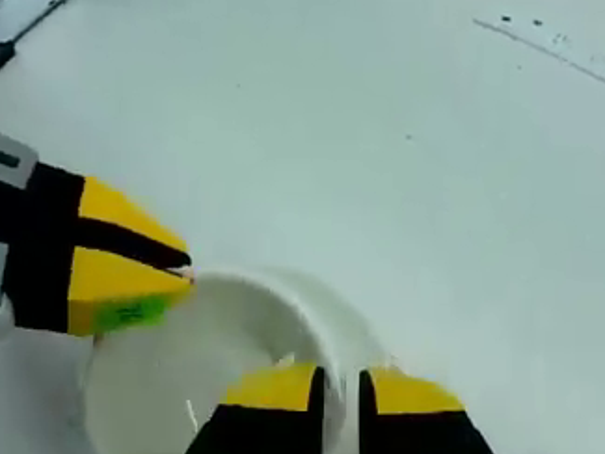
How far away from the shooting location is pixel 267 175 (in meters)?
0.254

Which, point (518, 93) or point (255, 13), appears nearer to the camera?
point (518, 93)

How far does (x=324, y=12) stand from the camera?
34.0cm

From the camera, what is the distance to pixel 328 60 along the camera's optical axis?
30.1 cm

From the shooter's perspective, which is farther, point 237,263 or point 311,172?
point 311,172

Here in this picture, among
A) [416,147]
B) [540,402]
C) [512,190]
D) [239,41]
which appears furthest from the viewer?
[239,41]

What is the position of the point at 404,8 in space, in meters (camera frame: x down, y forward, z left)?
(-0.210, 0.328, -0.096)

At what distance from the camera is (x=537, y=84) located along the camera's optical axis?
25.9 cm

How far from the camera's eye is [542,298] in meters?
0.186

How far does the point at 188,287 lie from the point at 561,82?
0.312 m

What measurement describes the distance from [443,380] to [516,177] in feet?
0.446

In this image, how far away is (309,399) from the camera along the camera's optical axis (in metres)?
0.088

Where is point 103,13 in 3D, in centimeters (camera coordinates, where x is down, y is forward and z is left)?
(-28.0, 43.2, 28.3)

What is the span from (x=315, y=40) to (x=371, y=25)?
55 millimetres

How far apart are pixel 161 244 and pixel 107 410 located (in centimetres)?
6.7

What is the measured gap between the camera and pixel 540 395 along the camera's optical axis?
0.162m

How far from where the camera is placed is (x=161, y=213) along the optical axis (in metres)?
0.253

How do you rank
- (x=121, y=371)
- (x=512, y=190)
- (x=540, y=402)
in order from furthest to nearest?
(x=512, y=190) → (x=540, y=402) → (x=121, y=371)

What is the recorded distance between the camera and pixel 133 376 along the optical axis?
132mm

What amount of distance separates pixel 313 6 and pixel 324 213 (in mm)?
239

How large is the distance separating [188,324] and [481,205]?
0.176 meters

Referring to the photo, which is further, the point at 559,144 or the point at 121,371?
the point at 559,144

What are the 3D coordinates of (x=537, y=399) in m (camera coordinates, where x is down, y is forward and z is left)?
(0.093, 0.162, -0.116)
